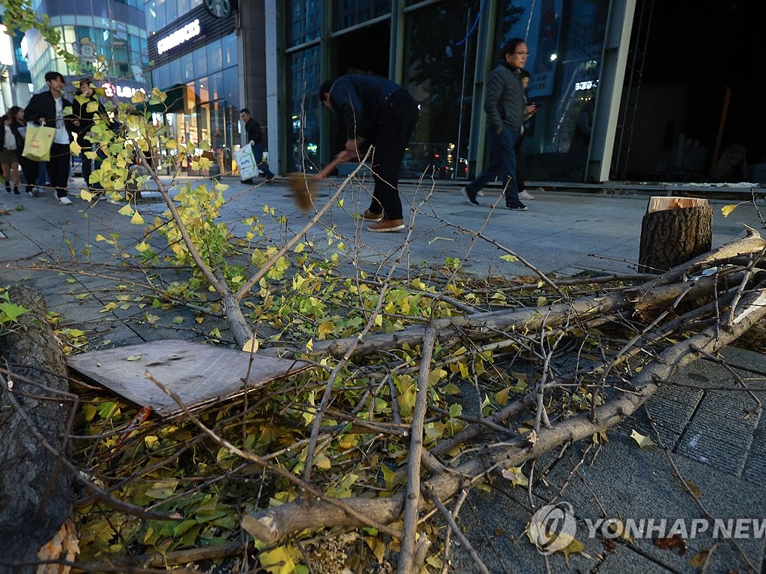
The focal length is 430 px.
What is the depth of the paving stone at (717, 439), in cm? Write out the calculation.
Edges: (739, 392), (711, 466)
Real size ~ 25.9 cm
Size in the image = sqrt((739 - 711)**2 + (466 - 392)**2) = 79 px
Depth = focal length * real size / size in the image = 430 * 25.9 / 79 = 141.0 cm
